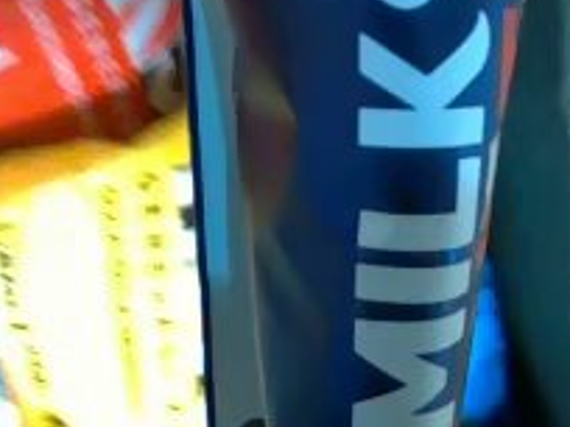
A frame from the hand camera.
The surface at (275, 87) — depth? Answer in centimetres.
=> 6.7 centimetres
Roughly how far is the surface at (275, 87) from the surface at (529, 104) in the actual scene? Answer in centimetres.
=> 9.0 centimetres
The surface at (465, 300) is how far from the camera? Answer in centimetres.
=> 6.9 centimetres
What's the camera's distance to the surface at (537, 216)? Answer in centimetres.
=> 15.7 centimetres
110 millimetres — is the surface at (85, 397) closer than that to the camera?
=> No
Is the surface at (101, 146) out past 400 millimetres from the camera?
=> No
